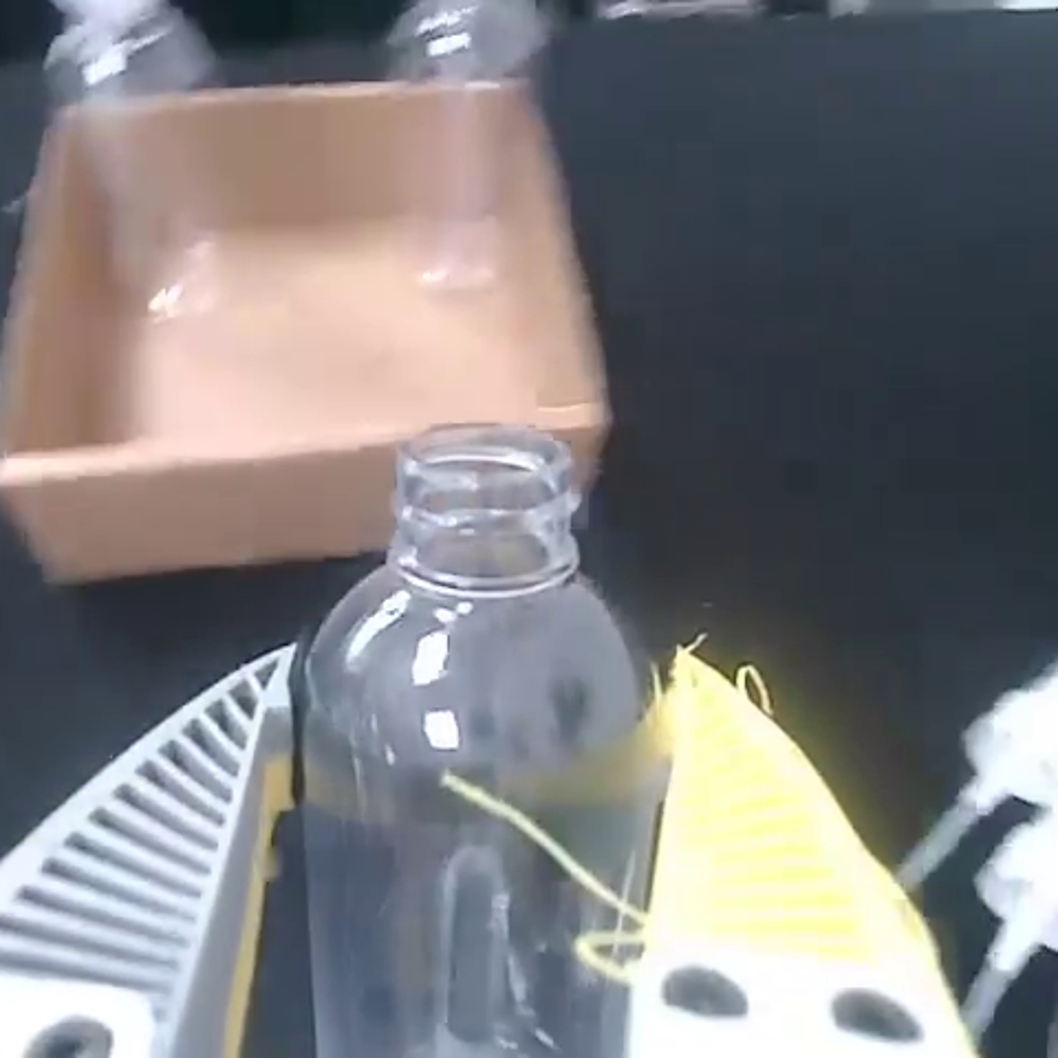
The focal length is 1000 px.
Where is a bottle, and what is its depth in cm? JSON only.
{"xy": [472, 662], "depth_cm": 11.0}
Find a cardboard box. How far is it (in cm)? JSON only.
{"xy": [236, 483], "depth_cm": 27.6}
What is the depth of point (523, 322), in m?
0.351
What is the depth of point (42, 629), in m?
0.295
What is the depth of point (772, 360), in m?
0.354
